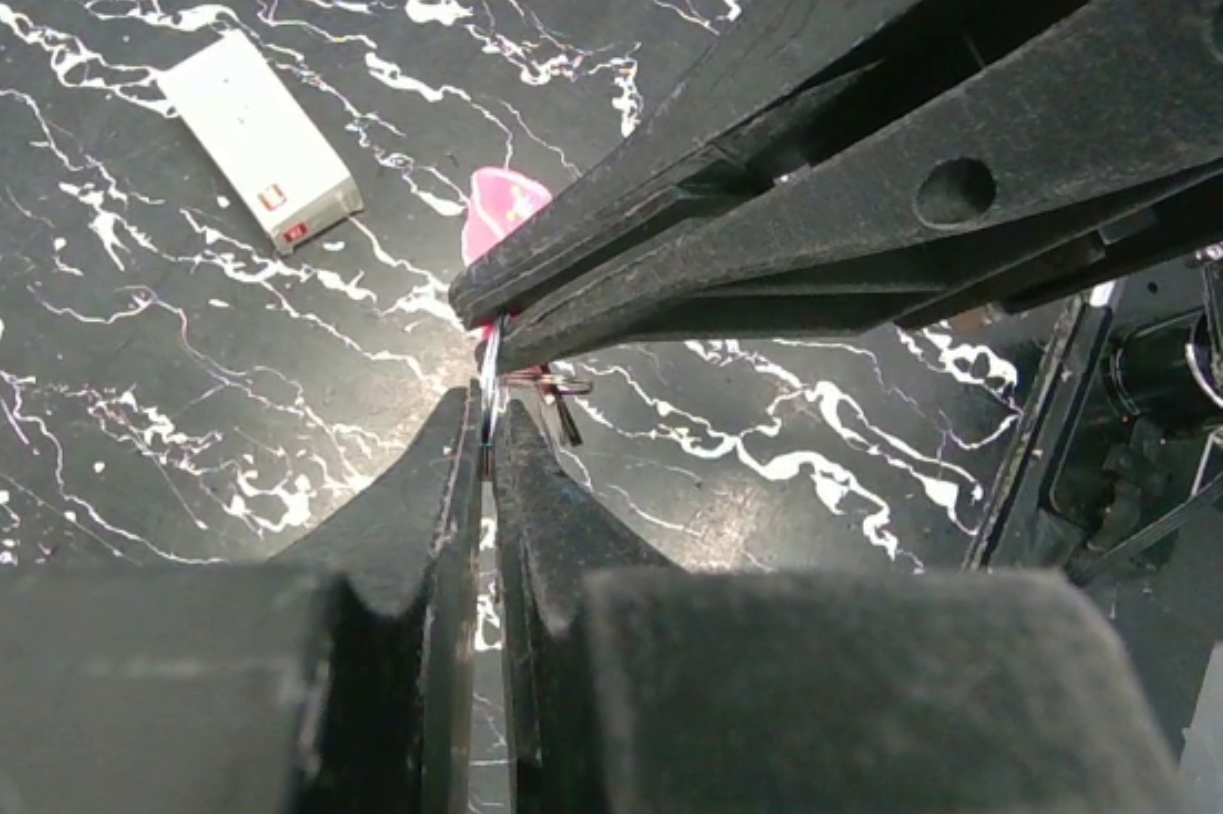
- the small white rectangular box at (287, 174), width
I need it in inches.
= 2.0
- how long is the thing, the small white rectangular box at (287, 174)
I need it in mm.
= 117
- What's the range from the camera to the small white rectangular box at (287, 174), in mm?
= 454
